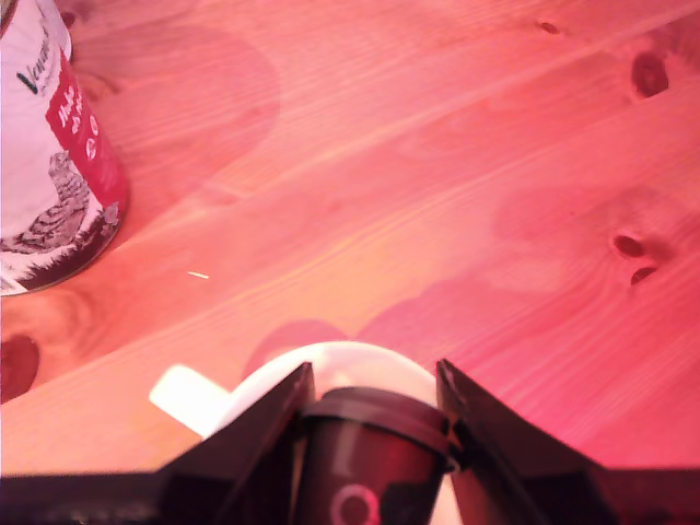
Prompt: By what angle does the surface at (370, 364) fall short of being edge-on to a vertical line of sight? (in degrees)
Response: 58 deg

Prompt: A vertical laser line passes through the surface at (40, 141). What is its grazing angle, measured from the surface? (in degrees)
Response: 0 deg

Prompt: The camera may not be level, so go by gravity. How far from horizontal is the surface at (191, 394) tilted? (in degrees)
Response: 14 deg

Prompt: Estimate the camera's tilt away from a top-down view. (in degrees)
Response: 26 deg

